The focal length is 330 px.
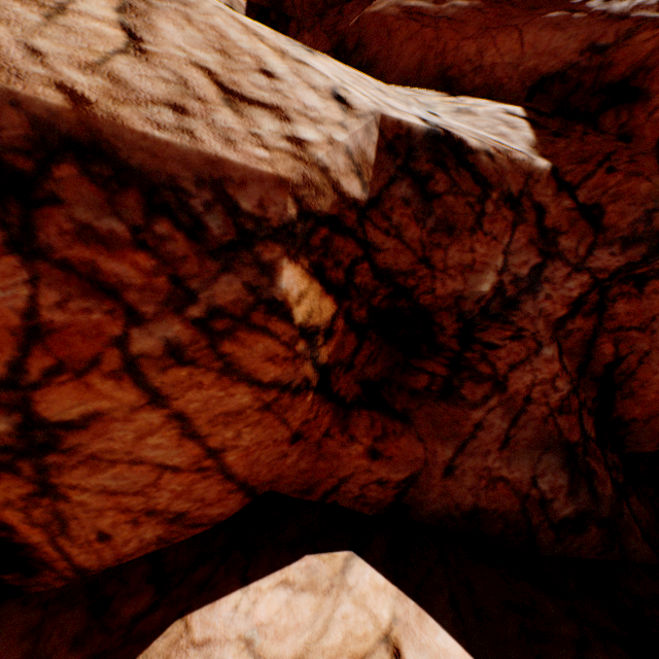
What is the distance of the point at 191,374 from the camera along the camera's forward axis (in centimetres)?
303

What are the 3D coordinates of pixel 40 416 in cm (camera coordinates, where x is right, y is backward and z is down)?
(-239, -273, 72)

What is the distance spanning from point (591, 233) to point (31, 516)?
8033mm

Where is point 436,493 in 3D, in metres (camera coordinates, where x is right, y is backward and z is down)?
(1.50, -4.65, 2.32)

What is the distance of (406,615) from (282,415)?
2312mm

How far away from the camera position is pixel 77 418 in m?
2.84

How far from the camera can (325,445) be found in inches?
172

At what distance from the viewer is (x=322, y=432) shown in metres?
4.29

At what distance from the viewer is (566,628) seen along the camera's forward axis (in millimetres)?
3566

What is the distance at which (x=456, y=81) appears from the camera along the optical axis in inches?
305

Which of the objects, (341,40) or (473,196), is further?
(341,40)

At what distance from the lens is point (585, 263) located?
515 cm

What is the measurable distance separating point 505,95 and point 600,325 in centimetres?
535

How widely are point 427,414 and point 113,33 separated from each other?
5741 millimetres

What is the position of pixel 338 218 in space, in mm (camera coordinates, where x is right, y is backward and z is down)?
(100, -3764, -1264)

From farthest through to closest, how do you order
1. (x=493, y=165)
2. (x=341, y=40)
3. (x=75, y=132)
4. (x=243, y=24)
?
(x=341, y=40)
(x=493, y=165)
(x=243, y=24)
(x=75, y=132)

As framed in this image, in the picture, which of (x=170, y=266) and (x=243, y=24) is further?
(x=243, y=24)

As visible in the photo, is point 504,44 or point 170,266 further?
point 504,44

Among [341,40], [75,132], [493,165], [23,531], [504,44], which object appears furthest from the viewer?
[341,40]

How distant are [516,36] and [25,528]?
1151 cm

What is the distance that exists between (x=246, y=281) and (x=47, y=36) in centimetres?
268

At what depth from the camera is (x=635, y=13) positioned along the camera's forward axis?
598cm

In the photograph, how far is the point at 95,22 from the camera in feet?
10.4
